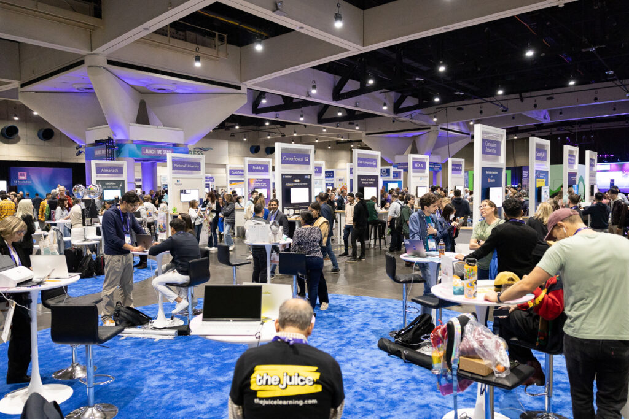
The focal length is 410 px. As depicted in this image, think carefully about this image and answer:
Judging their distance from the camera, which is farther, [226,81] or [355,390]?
[226,81]

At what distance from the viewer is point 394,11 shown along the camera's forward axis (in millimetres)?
7734

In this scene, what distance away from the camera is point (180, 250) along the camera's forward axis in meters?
4.76

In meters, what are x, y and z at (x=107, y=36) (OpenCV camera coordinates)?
(-4.32, -3.62, 8.59)

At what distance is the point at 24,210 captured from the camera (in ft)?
23.7

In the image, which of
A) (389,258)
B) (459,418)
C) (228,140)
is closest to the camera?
(459,418)

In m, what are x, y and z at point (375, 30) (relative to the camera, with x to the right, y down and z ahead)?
(1.19, -3.52, 8.05)

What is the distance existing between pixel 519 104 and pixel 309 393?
16.7 metres

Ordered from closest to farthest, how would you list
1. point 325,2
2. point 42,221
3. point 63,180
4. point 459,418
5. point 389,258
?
point 459,418
point 389,258
point 325,2
point 42,221
point 63,180

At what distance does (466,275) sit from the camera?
2842 millimetres

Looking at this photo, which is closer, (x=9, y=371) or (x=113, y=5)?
(x=9, y=371)

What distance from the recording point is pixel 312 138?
2533cm

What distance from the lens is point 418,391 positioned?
3342 mm

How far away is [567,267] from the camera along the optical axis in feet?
7.18

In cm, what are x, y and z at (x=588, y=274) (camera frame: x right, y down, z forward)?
(143, 34, 214)

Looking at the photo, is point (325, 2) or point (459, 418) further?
point (325, 2)

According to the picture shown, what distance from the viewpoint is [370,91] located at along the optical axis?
39.3ft

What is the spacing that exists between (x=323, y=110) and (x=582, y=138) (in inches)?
641

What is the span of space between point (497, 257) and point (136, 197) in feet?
13.0

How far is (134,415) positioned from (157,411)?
0.53 ft

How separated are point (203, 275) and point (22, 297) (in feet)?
5.92

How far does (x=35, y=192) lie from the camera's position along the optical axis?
1788 cm

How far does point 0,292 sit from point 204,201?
7.00 meters
